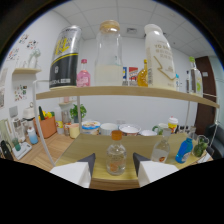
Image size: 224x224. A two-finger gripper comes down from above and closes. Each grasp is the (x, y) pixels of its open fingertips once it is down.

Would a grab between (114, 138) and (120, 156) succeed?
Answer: Yes

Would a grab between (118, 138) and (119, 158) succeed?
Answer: Yes

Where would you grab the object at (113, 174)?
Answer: [[100, 146], [132, 148]]

